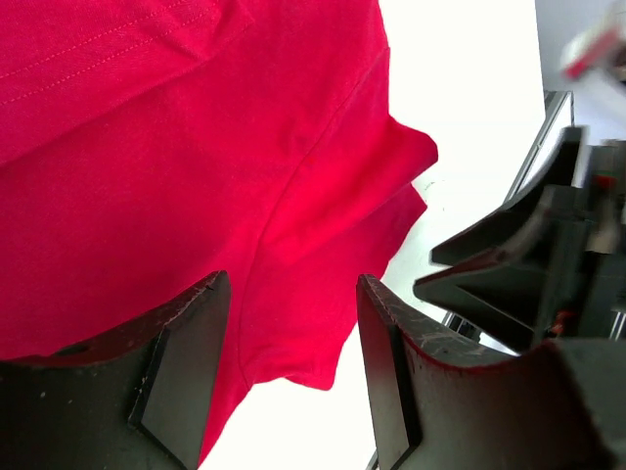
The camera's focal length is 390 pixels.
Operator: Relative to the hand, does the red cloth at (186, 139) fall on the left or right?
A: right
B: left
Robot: B
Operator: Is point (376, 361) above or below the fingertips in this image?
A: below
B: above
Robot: A
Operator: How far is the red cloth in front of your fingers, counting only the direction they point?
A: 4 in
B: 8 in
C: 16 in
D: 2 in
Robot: D
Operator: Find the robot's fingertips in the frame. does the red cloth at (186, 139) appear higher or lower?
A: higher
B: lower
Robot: A
